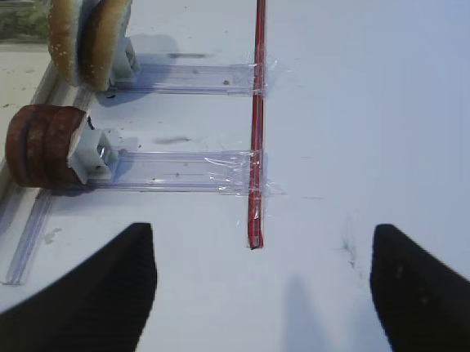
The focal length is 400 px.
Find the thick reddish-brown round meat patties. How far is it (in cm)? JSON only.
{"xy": [40, 144], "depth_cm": 28.2}
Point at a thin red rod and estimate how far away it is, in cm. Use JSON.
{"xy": [259, 82], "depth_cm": 40.0}
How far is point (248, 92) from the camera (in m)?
0.391
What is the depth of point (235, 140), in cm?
35.7
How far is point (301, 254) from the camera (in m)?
0.295
